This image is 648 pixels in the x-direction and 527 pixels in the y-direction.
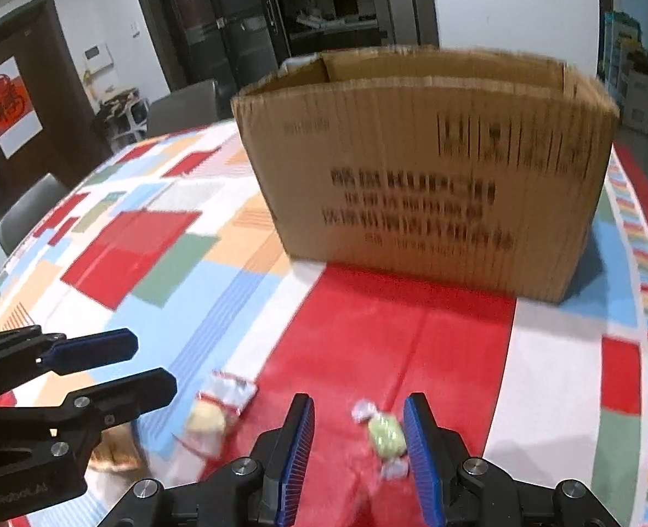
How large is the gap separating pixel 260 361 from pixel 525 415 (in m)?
0.185

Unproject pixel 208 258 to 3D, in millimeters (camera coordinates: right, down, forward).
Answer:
(-125, -8, 351)

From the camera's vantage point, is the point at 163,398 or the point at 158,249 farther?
the point at 158,249

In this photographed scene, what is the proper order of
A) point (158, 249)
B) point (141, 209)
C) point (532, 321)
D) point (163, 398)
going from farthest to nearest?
point (141, 209), point (158, 249), point (532, 321), point (163, 398)

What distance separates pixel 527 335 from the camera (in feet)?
0.649

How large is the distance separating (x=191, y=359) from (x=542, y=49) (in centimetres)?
135.6

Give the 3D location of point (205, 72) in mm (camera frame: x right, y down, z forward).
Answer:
(-728, -1170, 1723)

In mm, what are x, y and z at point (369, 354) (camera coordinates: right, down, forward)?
(30, 61, 220)

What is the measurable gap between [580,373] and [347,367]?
0.161 m

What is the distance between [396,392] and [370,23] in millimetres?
3454

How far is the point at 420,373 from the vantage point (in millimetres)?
200

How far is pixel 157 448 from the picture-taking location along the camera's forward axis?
0.659 feet

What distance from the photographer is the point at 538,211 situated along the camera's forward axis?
16.5 cm

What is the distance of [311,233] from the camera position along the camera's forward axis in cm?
27.1

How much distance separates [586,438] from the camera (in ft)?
0.441

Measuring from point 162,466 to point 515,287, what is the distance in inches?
11.24

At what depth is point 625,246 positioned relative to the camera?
229 mm

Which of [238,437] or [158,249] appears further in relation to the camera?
[158,249]

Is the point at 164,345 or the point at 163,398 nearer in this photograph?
the point at 163,398

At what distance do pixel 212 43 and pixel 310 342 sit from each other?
1982 millimetres

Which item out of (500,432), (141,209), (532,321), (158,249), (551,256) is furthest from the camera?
(141,209)

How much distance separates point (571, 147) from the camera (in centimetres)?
13.0

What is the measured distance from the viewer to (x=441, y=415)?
17.6cm
